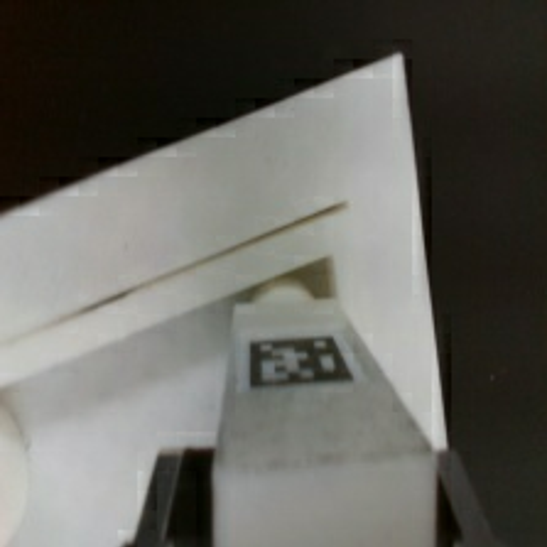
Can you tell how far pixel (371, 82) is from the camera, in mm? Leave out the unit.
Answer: 113
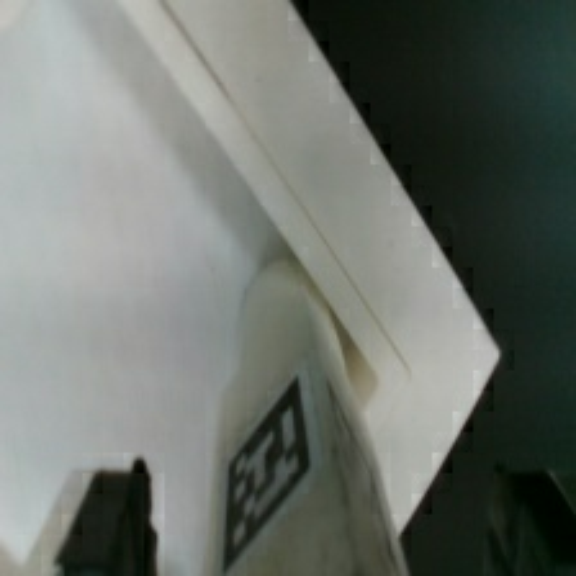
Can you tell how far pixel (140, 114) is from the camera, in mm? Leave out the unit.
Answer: 128
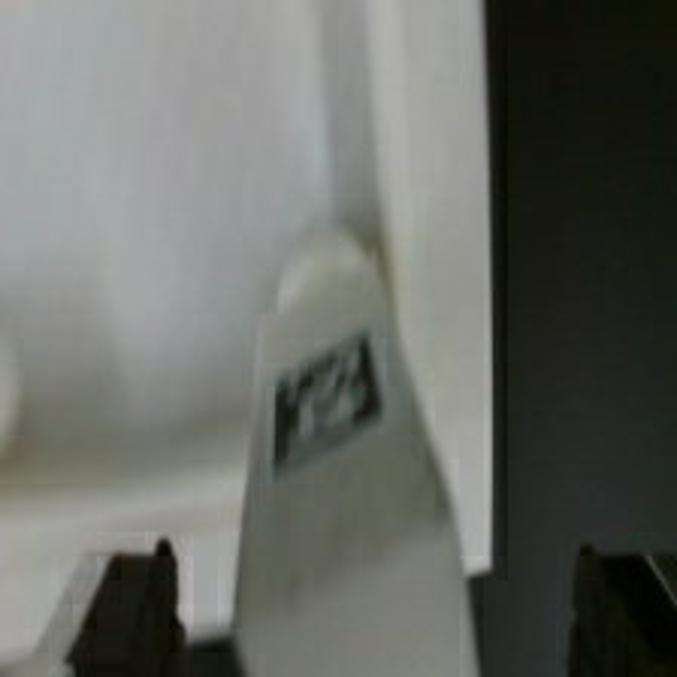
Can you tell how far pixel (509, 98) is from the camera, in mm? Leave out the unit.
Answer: 153
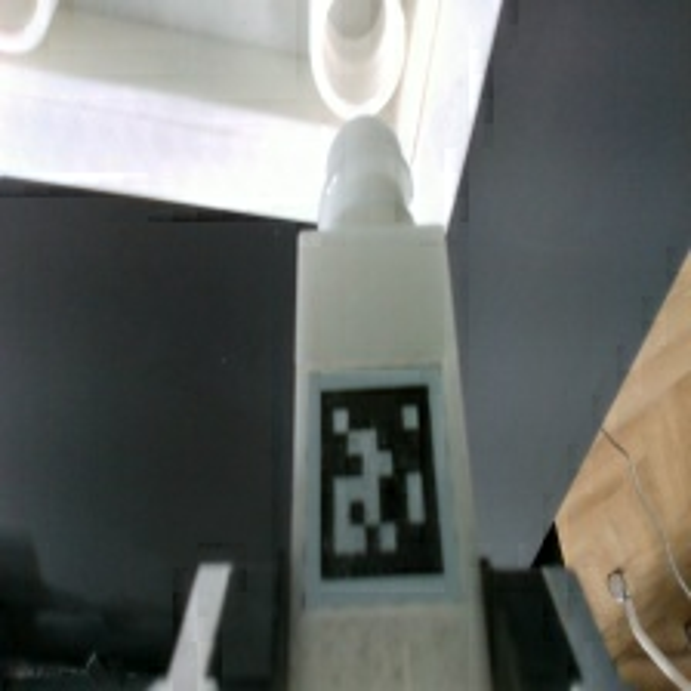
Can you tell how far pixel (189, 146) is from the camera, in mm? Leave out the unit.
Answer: 180
